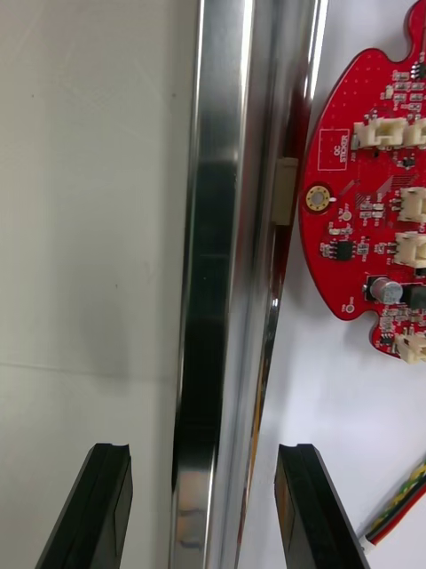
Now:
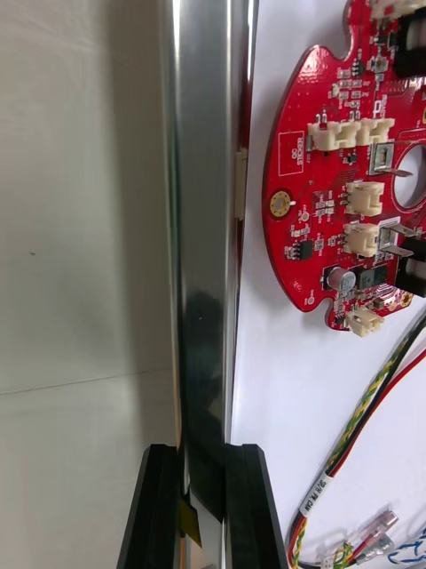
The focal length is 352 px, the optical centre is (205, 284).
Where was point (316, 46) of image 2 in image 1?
moved
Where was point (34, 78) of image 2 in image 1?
out of view
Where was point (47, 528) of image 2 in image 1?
out of view
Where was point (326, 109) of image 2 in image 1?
moved
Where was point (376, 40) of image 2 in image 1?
out of view
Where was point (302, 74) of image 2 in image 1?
moved
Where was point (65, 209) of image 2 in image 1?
out of view
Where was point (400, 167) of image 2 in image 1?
out of view
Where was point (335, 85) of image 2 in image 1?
moved
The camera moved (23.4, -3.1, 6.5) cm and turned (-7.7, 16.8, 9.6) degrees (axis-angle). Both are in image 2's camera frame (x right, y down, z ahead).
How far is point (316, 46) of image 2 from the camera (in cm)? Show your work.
Same point in image 1: it moved, so can't triangulate
Estimated depth ≈ 9.4 cm
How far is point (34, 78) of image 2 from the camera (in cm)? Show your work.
Same point in image 1: out of view, so can't triangulate
Estimated depth ≈ 8.1 cm
